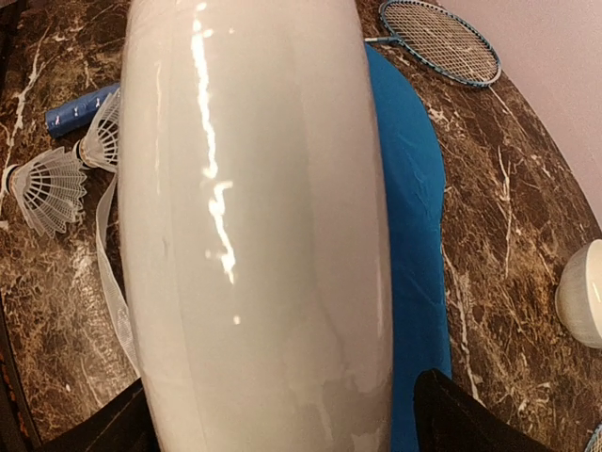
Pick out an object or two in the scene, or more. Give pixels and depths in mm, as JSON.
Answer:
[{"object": "tube", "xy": [254, 217], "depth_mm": 58}]

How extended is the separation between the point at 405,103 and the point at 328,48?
10.90 inches

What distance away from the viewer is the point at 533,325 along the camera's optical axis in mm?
257

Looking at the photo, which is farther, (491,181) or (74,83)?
(491,181)

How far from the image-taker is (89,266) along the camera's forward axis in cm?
20.2

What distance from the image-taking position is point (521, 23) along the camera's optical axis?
1.217ft

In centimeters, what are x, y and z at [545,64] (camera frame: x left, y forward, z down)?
(-41.5, 36.8, -26.6)

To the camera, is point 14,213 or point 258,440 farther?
point 14,213

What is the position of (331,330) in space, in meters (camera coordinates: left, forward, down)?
(-0.008, 0.061, 0.020)

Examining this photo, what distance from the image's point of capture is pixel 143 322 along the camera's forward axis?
6.3cm

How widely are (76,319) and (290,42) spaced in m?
0.224

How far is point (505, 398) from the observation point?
0.735 ft

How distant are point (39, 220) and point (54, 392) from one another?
127 millimetres

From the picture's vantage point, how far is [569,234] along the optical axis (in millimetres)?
316

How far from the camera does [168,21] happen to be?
0.193 ft

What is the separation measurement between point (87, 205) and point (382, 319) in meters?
0.236

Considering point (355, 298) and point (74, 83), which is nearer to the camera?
point (355, 298)

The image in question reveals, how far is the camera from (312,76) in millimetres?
62
